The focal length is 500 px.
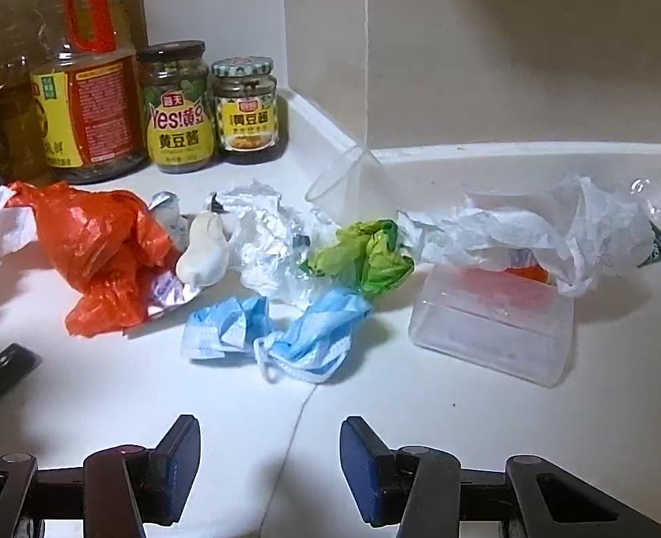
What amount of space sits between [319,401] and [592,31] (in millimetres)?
374

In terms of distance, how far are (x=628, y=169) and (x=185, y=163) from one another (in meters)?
0.43

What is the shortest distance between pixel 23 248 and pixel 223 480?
283 millimetres

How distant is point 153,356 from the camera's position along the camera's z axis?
0.27m

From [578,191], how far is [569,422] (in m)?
0.12

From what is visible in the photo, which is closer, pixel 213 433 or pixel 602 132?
pixel 213 433

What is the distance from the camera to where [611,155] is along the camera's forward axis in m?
0.42

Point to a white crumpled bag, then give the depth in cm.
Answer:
[544,236], 25.2 cm

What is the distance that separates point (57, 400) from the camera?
233 millimetres

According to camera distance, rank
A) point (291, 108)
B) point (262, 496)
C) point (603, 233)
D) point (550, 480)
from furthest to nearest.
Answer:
point (291, 108) > point (603, 233) > point (262, 496) > point (550, 480)

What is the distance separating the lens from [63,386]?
24.1cm

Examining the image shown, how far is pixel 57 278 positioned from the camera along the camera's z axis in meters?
0.33

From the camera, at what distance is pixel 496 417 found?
0.767 feet

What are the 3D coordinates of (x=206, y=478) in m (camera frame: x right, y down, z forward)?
(-0.051, 0.088, 0.198)

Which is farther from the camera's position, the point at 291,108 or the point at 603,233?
the point at 291,108

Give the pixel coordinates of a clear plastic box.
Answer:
(493, 328)

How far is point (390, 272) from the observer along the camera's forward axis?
0.27 metres

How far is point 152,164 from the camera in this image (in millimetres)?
511

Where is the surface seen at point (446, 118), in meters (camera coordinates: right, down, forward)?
(0.089, -0.113, 0.367)

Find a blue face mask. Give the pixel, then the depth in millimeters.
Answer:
(305, 335), 239 millimeters

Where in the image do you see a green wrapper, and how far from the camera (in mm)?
(367, 257), 274 mm
